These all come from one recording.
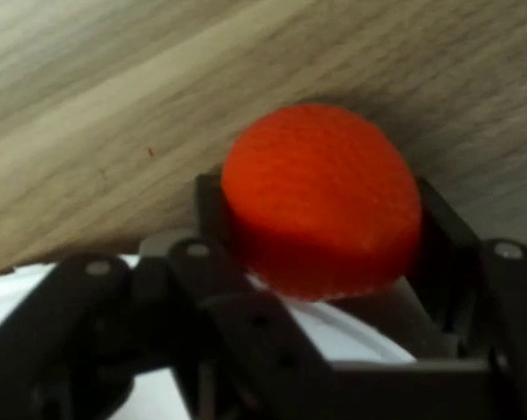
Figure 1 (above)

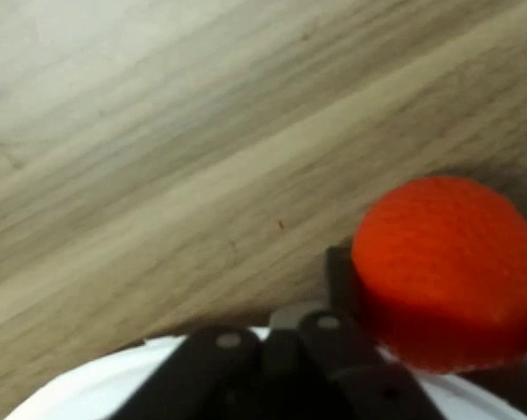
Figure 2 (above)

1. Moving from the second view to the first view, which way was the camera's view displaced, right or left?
right
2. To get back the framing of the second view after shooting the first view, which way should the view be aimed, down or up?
up
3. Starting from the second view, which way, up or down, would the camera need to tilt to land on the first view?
down
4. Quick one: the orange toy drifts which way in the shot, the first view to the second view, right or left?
right
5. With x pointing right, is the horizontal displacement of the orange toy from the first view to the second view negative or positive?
positive
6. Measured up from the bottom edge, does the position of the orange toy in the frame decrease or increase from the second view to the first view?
increase
